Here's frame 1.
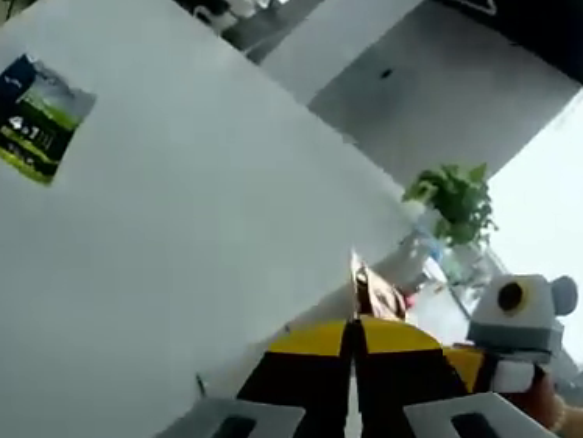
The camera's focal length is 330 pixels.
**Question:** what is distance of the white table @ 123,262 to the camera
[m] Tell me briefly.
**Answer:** 0.25 meters.

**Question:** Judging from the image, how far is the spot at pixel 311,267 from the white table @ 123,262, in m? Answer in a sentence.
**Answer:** It comes to 0.29 meters.

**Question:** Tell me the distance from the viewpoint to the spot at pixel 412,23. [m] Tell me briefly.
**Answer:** Around 3.34 meters.

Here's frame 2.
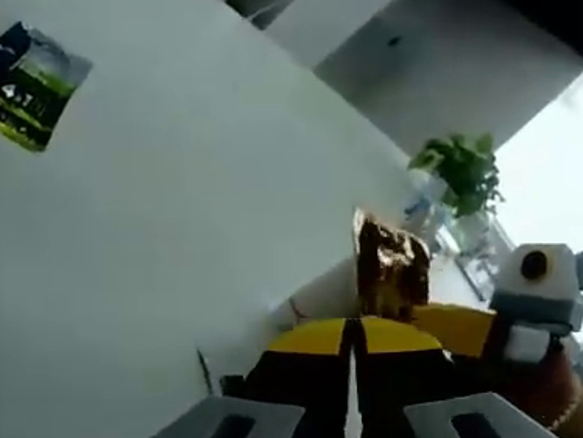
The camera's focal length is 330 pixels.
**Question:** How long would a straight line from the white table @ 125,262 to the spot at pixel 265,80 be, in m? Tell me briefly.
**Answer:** Just about 0.63 meters.

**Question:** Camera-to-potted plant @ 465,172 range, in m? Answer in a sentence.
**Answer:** It's about 1.07 meters away.

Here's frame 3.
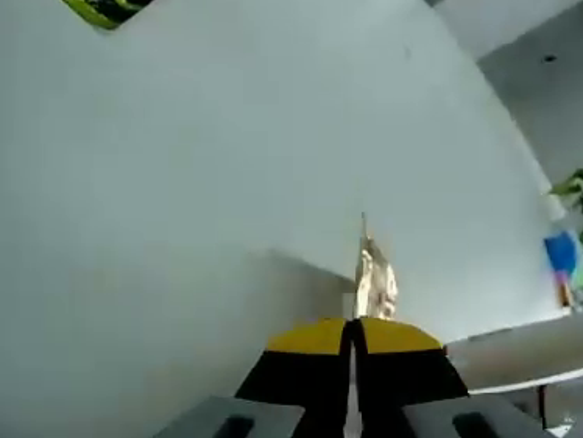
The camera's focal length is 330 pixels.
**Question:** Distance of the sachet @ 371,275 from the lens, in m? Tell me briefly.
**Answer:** 0.14 meters.

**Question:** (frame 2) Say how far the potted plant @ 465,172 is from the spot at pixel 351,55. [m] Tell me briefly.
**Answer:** Looks like 3.04 meters.

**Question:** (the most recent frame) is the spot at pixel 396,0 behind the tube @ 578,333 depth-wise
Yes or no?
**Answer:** yes

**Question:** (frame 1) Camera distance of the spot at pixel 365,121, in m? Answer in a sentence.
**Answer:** I'd estimate 3.42 meters.

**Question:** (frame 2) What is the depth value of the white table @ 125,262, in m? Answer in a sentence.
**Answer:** That's 0.23 meters.

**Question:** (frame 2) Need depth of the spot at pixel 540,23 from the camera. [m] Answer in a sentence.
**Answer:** It's about 2.09 meters away.

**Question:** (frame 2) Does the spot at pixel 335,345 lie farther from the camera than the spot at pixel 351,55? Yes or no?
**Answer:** no

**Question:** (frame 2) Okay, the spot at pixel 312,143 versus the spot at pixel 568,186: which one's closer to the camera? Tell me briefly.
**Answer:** The spot at pixel 312,143, by the look of it.

